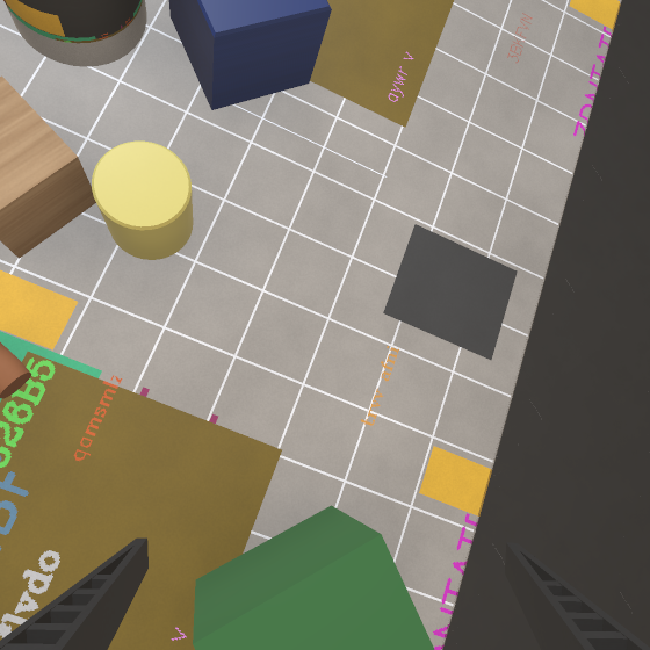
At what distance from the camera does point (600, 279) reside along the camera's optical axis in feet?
3.558

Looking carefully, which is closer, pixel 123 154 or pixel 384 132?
pixel 123 154

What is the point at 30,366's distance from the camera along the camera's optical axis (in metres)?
0.207

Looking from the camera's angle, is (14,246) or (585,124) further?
(585,124)

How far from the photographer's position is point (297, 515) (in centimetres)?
21.8

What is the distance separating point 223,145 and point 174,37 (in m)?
0.056

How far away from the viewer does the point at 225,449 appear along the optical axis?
21.7 cm

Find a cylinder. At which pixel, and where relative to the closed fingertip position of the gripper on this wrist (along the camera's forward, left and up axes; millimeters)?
[144, 199], offset (57, 65, 102)

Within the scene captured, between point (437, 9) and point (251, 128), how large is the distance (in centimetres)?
12.4

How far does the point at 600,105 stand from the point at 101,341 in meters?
1.273

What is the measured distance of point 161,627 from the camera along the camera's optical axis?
7.87 inches

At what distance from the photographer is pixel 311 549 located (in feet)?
0.578

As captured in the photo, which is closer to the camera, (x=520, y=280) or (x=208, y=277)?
(x=208, y=277)

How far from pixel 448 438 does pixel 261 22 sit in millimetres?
185

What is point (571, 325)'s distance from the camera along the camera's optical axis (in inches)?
41.30

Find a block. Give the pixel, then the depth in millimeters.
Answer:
[309, 593], 152 millimeters

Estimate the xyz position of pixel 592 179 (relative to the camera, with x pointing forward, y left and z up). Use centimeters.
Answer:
(112.7, -55.9, 30.5)

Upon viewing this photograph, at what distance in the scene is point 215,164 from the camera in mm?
239

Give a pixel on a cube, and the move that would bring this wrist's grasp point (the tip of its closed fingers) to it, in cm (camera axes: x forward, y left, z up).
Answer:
(35, 177), offset (4.8, 9.9, 10.8)

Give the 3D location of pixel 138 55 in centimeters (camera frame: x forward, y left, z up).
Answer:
(24.0, 8.3, 12.0)
